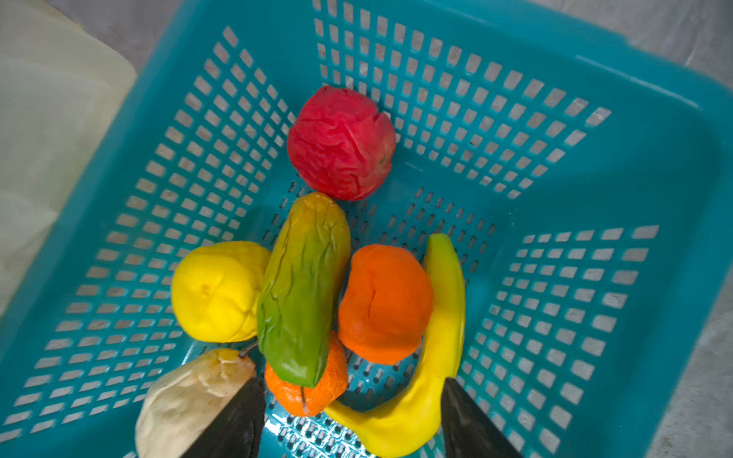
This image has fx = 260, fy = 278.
Operator: in this photo, which way does the yellow lemon-like fruit near (216, 291) have to slide to end up at the basket near (594, 79): right or left?
Robot: Right
Operator: Tell me, which is closer to the gripper's fingertips: the banana or the whitish fruit near (186, 399)?
Robot: The banana
Operator: Would the red ball be too far away for the gripper fingertips to reach if they can move at most 24 centimeters in a straight line?
Robot: No
Operator: The basket near (594, 79) is fixed in place. Closer to the camera or farther from it: which way does the banana have to go to reach it?
Robot: Closer
Operator: Vertically in the image, from the basket near (594, 79) to the whitish fruit near (186, 399): up or down?
Robot: Down
Operator: Going by the picture alone, is the yellow lemon-like fruit near (216, 291) up or down from the red ball? One word.
Robot: Down
Operator: do the fingertips undershoot the yellow lemon-like fruit near (216, 291) when the gripper goes 4 centimeters forward?
Robot: Yes
